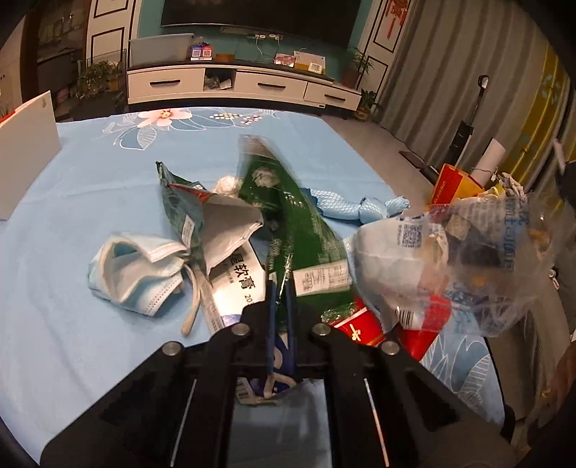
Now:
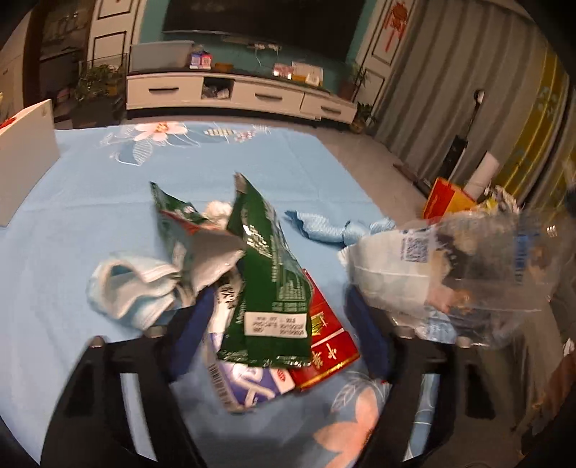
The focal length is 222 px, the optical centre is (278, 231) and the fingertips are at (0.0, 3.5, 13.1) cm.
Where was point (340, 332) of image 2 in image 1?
[363, 311]
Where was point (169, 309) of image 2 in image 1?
[177, 291]
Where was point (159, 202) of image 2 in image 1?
[165, 179]
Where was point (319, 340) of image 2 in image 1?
[341, 321]
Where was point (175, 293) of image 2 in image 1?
[183, 273]
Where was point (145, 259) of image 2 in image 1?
[151, 238]
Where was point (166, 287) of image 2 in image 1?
[173, 267]
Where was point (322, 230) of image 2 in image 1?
[336, 207]
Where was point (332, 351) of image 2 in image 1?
[356, 332]
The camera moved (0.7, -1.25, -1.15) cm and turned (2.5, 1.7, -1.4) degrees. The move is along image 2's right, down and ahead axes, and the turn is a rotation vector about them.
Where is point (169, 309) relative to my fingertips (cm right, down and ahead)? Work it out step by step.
Match in image 1: (177, 291)
Lens distortion: too large to triangulate
Depth ~ 13.7 cm
Right of the camera ~ -7.8 cm
Down from the camera ~ 5.5 cm
Offset = (right, down, depth) - fingertips = (-7.8, 5.5, 13.7) - (0.0, 3.5, 13.1) = (-7.8, 2.0, 0.6) cm
Between the fingers? no
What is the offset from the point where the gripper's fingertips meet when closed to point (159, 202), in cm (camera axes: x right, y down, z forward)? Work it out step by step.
Match in image 1: (165, 179)
Lens distortion: too large to triangulate
Depth ~ 16.6 cm
Right of the camera ~ -10.0 cm
Down from the camera ~ -2.5 cm
Offset = (right, down, depth) - fingertips = (-10.0, -2.5, 16.6) - (0.0, 3.5, 13.1) = (-10.0, -6.0, 3.5) cm
Between the fingers? no
